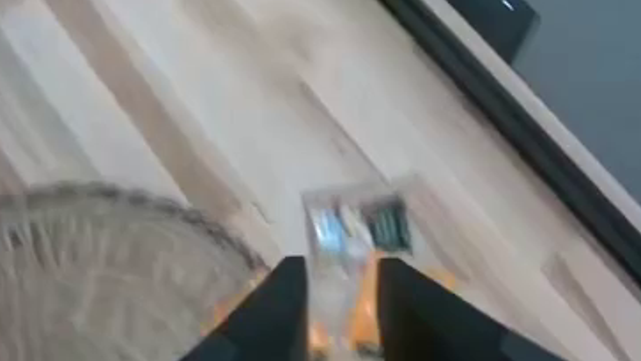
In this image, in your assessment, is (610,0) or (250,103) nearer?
(250,103)

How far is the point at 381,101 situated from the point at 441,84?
51 millimetres

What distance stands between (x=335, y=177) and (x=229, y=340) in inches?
14.86

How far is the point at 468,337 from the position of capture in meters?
0.074

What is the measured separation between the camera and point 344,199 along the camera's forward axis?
1.447 ft

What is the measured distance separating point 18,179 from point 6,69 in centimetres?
9.7

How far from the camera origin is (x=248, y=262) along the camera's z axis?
0.426m

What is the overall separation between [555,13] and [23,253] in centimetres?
137.2

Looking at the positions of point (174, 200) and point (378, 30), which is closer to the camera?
point (174, 200)

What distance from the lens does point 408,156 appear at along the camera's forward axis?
453mm

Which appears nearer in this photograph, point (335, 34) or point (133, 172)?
point (133, 172)

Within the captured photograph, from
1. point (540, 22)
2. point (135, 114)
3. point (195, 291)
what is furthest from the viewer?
point (540, 22)

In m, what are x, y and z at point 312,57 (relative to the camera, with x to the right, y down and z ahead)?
(-0.007, -0.101, 0.471)

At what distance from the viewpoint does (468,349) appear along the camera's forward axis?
70 millimetres

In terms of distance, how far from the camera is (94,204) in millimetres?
433

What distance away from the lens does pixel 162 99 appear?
1.504 ft

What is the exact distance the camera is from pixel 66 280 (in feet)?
1.370

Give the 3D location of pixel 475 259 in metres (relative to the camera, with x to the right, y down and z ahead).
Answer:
(0.115, 0.059, 0.436)

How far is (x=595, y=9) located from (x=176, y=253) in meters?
1.367

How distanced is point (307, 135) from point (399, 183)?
0.265 feet

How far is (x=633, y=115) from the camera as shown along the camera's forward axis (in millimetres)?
1378

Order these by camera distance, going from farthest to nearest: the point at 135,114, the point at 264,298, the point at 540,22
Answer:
the point at 540,22
the point at 135,114
the point at 264,298

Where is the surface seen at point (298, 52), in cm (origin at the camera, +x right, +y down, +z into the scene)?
(-1.9, -10.6, 47.2)
